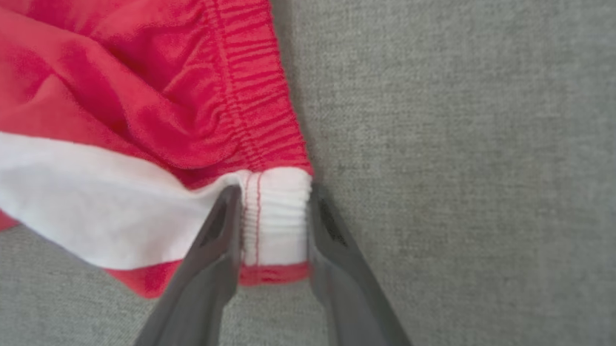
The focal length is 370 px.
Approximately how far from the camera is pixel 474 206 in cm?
8.5

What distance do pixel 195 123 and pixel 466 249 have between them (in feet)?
0.25

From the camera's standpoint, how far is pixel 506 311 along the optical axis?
8.3 centimetres

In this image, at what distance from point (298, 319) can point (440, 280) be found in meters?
0.04

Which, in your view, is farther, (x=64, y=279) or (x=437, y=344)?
(x=64, y=279)

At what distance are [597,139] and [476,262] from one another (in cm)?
3.6

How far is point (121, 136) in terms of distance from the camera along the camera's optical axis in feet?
0.35

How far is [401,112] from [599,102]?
0.04 meters

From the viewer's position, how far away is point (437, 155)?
0.09 meters

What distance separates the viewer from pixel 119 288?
0.382 ft

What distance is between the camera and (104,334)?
119mm

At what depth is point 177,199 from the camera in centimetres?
9.5

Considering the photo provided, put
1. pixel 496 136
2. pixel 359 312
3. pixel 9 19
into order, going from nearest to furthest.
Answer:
pixel 359 312 → pixel 496 136 → pixel 9 19

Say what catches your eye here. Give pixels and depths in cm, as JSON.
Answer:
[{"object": "garment", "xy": [71, 39], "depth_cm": 10.5}]

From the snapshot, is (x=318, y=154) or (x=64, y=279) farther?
(x=64, y=279)

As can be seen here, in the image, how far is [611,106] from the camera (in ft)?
0.25

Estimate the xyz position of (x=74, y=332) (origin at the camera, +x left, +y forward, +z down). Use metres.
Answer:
(0.081, 0.123, 0.056)

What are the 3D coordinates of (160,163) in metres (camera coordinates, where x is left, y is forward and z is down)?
(0.042, 0.103, -0.003)
